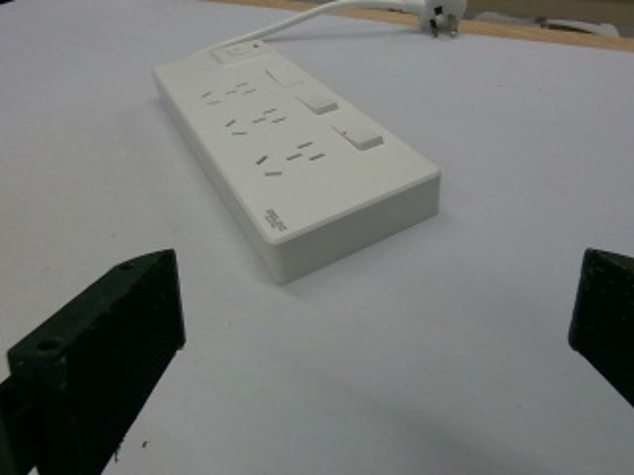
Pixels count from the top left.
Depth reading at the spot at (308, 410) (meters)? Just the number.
0.143

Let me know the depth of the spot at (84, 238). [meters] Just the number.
0.218

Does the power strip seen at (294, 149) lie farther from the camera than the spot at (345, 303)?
yes

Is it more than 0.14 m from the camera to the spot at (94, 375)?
no

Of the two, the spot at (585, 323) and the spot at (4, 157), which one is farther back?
spot at (4, 157)

